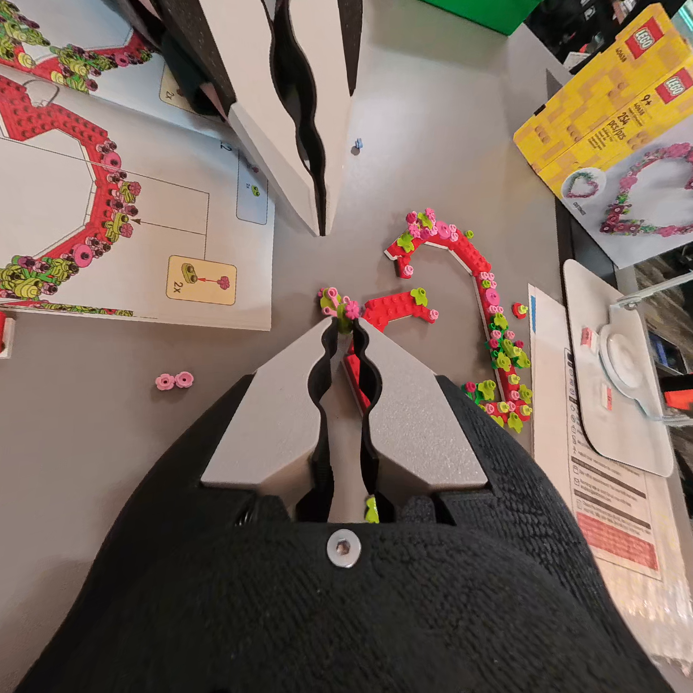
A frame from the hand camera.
I need to know: is the yellow Lego box at (619, 112) over 70 centimeters from the camera?
a: Yes b: No
=> b: No
Which is more close to camera, the point at (682, 610) or the point at (309, 502)?
a: the point at (309, 502) b: the point at (682, 610)
=> a: the point at (309, 502)
Tell me which of the point at (580, 435) and the point at (237, 402) sits nearer to the lens.
a: the point at (580, 435) b: the point at (237, 402)
=> b: the point at (237, 402)
Give me the range from the camera to the point at (142, 24).
a: 15.6 centimeters b: 27.8 centimeters c: 8.8 centimeters d: 49.5 centimeters
=> a: 15.6 centimeters
The point at (127, 349) or the point at (637, 599): which one is farther away from the camera?
a: the point at (637, 599) b: the point at (127, 349)
=> a: the point at (637, 599)
